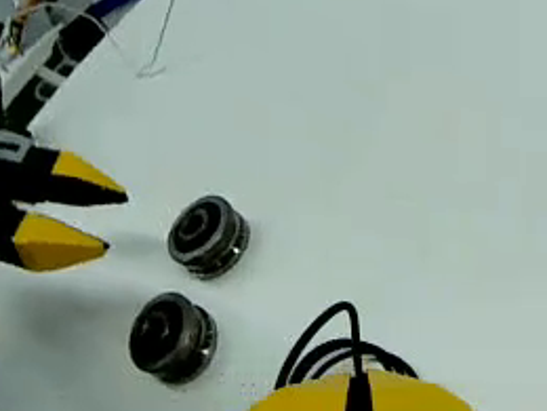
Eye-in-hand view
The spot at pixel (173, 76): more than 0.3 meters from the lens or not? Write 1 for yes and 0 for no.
1
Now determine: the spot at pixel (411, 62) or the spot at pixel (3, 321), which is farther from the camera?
spot at pixel (3, 321)
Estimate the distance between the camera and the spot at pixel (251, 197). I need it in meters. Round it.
0.25
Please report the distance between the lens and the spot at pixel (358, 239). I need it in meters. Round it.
0.19
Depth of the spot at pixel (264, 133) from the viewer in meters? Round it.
0.28
